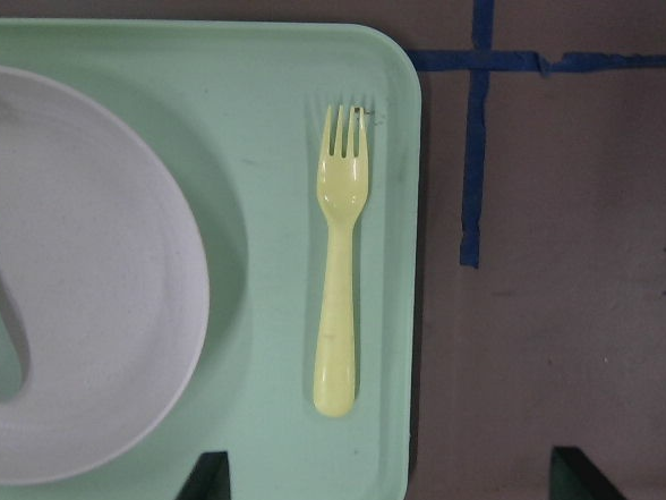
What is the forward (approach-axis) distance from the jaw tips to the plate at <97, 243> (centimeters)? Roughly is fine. 11
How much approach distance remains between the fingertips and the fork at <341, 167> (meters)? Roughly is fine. 0.11
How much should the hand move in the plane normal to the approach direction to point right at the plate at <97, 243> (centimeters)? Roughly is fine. 14 left, 6 up
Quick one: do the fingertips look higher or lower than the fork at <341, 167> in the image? lower
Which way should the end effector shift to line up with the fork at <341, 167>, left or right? left
